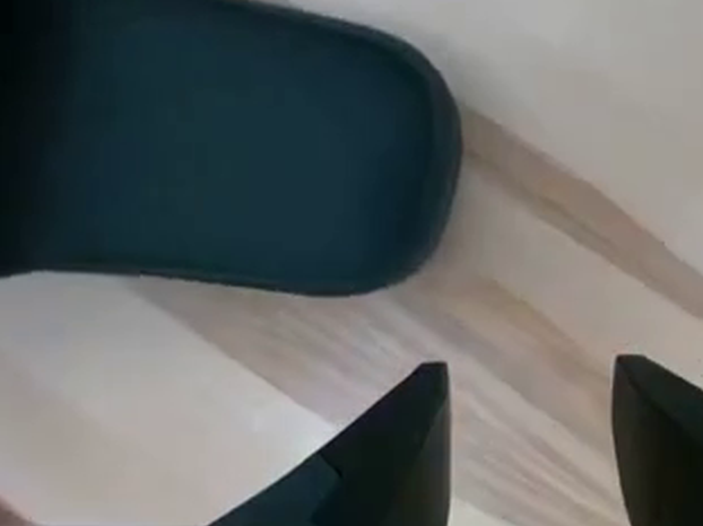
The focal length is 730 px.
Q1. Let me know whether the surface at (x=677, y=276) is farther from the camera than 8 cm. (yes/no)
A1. yes

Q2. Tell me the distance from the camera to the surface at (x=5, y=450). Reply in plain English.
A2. Somewhere near 26.6 cm.

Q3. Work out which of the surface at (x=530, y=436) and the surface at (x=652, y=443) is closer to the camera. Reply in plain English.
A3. That's the surface at (x=652, y=443).

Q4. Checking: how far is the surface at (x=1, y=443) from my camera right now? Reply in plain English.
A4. I'd say 26.6 cm.

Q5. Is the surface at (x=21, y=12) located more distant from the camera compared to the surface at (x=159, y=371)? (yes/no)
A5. no

